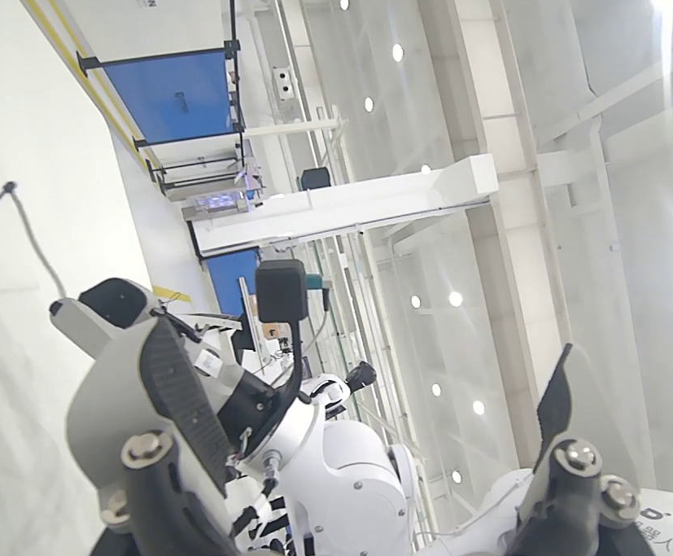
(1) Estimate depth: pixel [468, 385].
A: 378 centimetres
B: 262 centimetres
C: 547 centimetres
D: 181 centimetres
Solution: C: 547 centimetres
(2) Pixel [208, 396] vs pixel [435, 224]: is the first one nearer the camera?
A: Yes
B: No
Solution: A: Yes
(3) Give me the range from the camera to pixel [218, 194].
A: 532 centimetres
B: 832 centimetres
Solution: A: 532 centimetres
